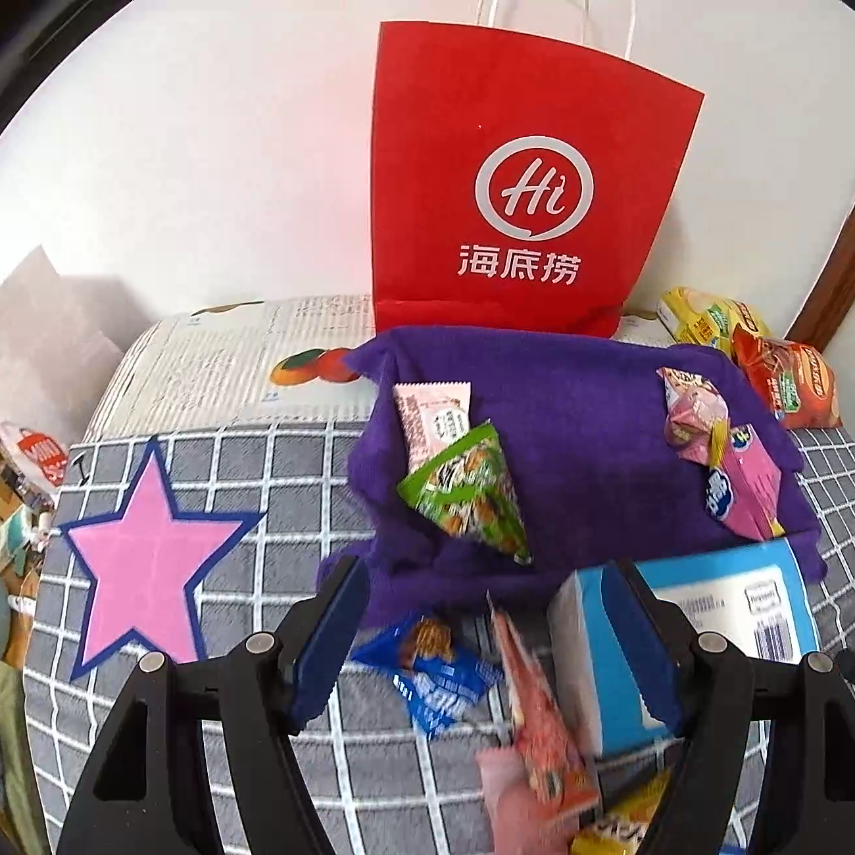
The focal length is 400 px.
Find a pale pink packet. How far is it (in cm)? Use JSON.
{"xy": [433, 414], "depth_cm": 26.1}
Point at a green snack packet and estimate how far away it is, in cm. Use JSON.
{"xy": [473, 494], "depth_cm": 21.2}
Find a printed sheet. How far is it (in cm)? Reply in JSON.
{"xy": [229, 367], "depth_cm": 30.0}
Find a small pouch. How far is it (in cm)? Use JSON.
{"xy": [693, 408], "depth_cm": 26.2}
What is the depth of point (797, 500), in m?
0.26
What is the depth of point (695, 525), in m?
0.27
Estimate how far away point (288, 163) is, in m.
0.26
